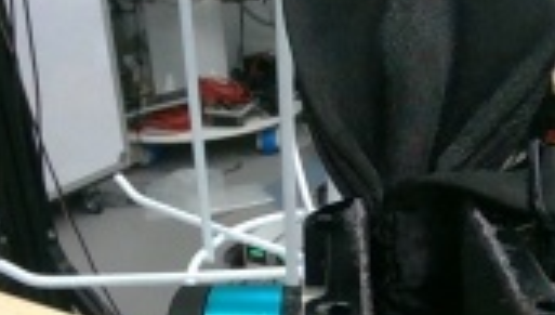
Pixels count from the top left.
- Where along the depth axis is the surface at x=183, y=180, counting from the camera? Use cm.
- Maybe 282 cm.
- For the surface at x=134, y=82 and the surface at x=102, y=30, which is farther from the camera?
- Farther: the surface at x=134, y=82
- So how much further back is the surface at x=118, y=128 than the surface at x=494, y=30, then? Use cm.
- About 268 cm further away.
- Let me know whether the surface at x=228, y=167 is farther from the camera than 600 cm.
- no
